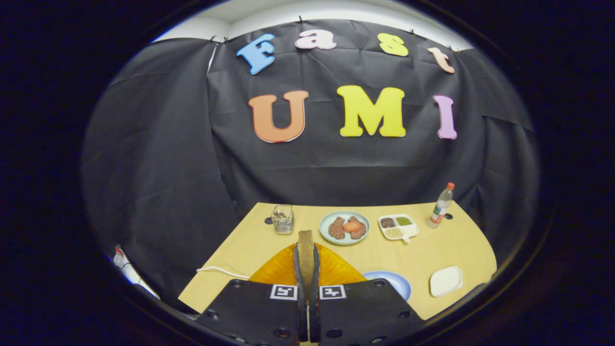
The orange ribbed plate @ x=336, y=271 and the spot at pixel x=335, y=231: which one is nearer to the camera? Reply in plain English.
When the orange ribbed plate @ x=336, y=271 and the spot at pixel x=335, y=231 are compared by distance to the camera, the closer is the orange ribbed plate @ x=336, y=271.
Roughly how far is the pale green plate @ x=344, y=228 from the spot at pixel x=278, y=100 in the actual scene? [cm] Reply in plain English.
Measured in 3D, the distance from the pale green plate @ x=344, y=228 to the spot at pixel x=278, y=100 is 76.4 cm.
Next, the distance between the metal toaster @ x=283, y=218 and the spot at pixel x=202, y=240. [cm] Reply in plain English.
In the real scene, the metal toaster @ x=283, y=218 and the spot at pixel x=202, y=240 are separated by 58.0 cm, point to point.
